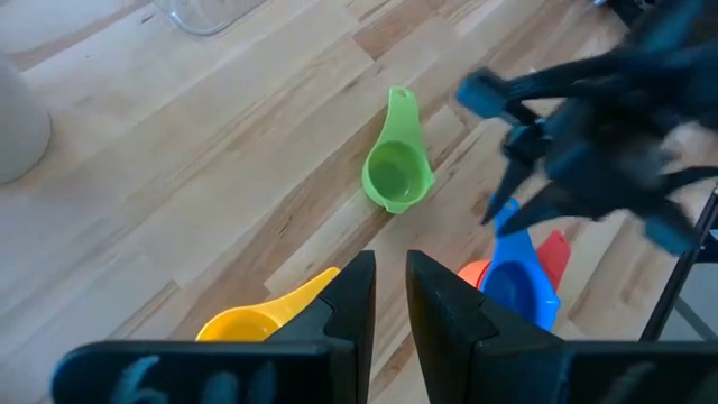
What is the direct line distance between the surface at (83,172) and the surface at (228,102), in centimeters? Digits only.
13.4
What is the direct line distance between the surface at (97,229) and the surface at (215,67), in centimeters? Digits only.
17.9
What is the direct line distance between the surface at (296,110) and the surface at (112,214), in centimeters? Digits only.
18.7
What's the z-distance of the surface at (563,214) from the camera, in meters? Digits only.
0.262
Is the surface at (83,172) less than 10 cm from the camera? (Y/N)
N
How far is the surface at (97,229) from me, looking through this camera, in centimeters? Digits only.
29.4
